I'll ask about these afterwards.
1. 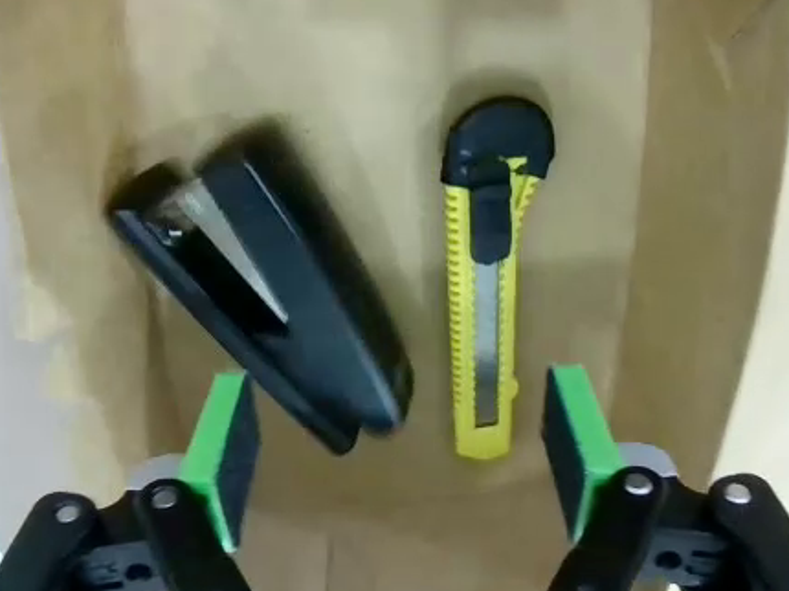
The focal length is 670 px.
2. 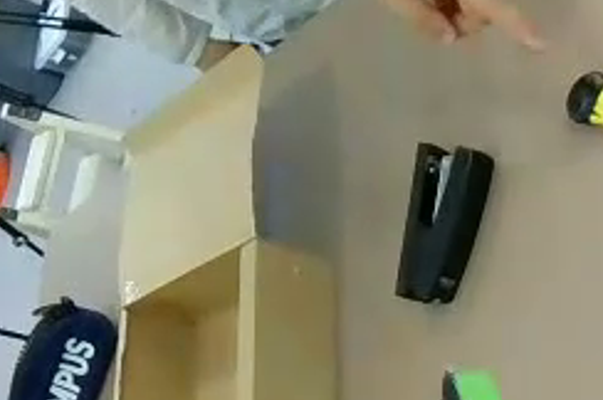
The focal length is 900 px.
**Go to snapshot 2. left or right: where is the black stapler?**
Right

